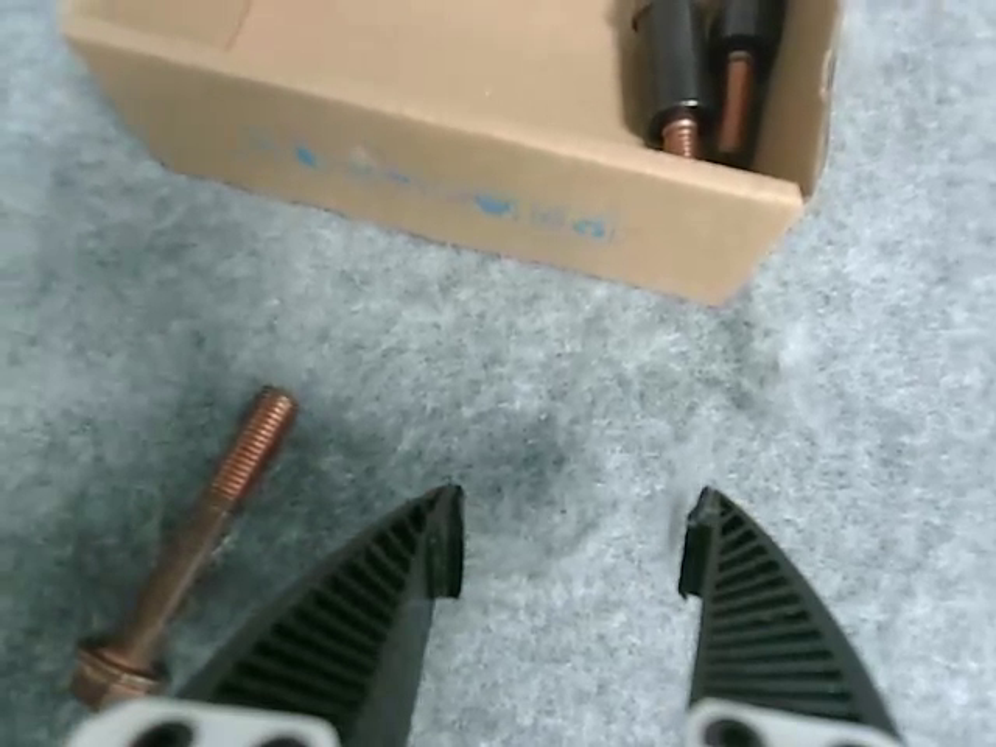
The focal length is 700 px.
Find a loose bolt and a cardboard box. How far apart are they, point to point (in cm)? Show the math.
Loose bolt: pixel (193, 536), depth ≈ 15.4 cm
Cardboard box: pixel (466, 156), depth ≈ 14.5 cm
Difference in the image plane ≈ 10.0 cm
Depth difference = 15.4 − 14.5 = 0.9 cm
Distance = √(difference in the image plane² + depth difference²) = √(10.0² + 0.9²) = 10.0 cm
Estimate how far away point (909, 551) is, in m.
0.163
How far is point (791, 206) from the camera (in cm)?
13.4
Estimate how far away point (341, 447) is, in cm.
16.7
